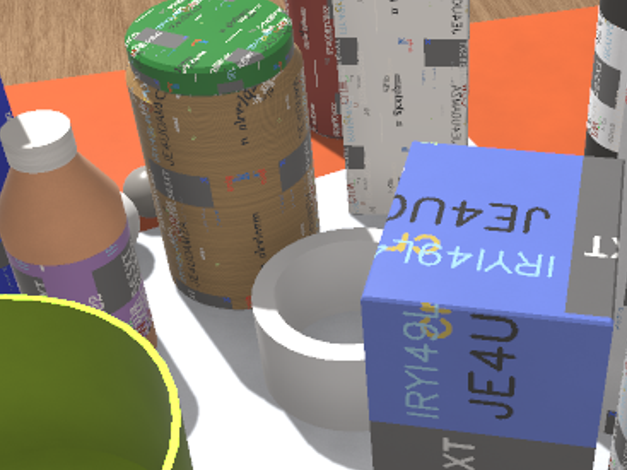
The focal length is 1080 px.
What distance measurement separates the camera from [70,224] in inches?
19.52

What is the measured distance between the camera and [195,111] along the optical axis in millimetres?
507

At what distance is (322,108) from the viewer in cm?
69.8

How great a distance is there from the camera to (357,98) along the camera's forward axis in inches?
23.55

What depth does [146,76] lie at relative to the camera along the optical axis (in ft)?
1.683

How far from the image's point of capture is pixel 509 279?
288 mm
